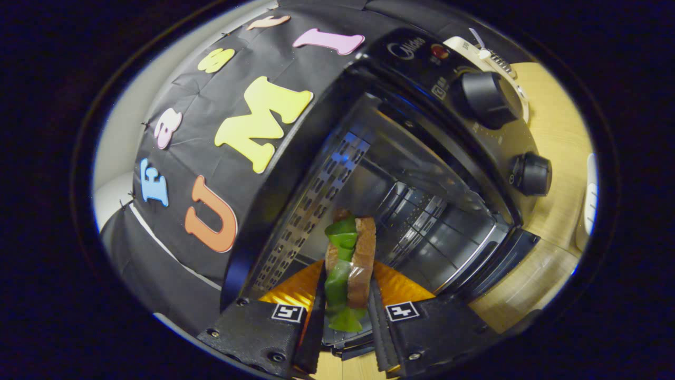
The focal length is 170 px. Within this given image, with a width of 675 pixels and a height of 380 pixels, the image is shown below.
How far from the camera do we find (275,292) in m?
0.078

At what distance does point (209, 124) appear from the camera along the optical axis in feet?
1.578

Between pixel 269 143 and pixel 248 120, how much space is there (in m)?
0.141

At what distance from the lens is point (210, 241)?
585mm

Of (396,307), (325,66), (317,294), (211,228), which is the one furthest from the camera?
(211,228)

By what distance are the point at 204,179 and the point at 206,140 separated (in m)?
0.178

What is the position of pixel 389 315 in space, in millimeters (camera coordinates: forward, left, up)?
(56, -23, -63)

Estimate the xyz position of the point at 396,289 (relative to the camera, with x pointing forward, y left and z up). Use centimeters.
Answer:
(8.4, -3.4, -6.6)

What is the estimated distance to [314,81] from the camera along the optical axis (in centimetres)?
45.1

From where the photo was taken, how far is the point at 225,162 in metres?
0.515

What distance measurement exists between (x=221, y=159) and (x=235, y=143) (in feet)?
0.302

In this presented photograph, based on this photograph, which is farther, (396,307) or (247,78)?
(247,78)

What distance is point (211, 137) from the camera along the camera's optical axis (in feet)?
1.615

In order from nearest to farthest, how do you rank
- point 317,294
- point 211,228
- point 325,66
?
1. point 317,294
2. point 325,66
3. point 211,228

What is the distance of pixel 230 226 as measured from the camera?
569mm

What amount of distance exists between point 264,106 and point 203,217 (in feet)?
1.870

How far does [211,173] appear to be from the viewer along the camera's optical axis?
51.9 cm

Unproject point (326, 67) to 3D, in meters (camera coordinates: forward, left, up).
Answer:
(0.433, 0.045, 0.498)

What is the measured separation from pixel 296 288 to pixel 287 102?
0.584m

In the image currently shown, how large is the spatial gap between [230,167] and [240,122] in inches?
7.44

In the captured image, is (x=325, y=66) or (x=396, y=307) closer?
(x=396, y=307)

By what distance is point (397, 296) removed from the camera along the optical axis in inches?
2.97

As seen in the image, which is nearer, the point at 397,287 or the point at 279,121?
the point at 397,287
